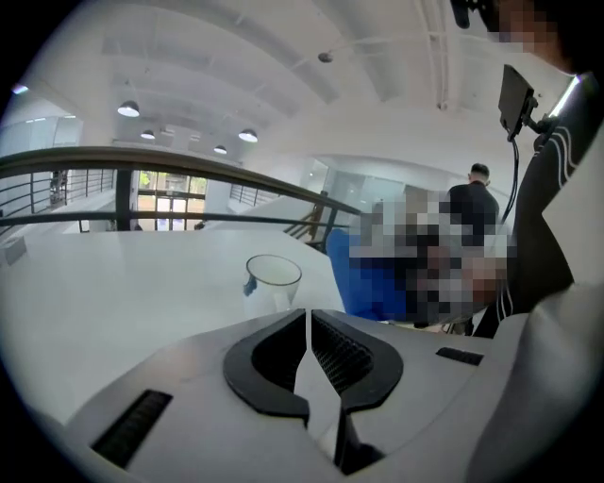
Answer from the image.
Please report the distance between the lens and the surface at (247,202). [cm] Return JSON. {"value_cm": 611.3}
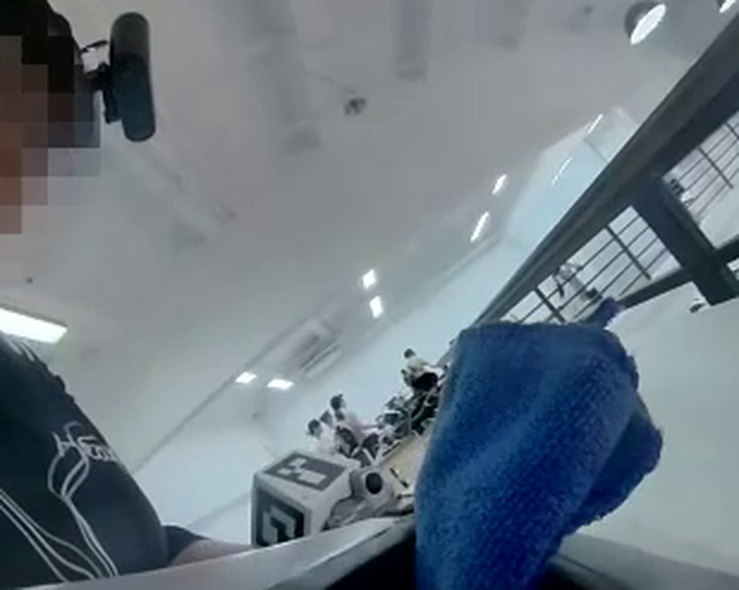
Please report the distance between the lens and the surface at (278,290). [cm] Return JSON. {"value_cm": 380.7}
